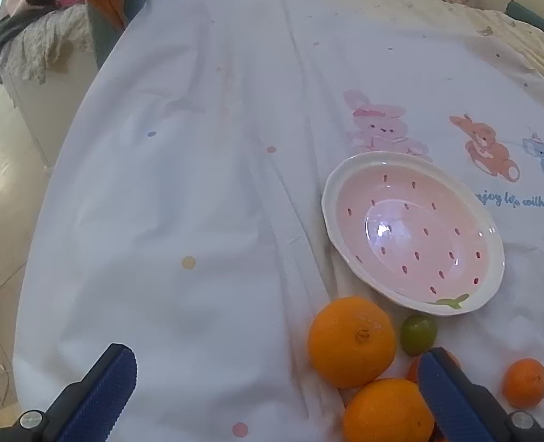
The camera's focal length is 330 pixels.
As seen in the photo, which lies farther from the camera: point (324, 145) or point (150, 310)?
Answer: point (324, 145)
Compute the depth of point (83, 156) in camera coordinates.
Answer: 31.2 centimeters or so.
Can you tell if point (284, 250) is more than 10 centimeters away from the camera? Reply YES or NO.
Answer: YES
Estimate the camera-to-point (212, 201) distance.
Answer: The camera is 29.0 centimeters from point (212, 201).
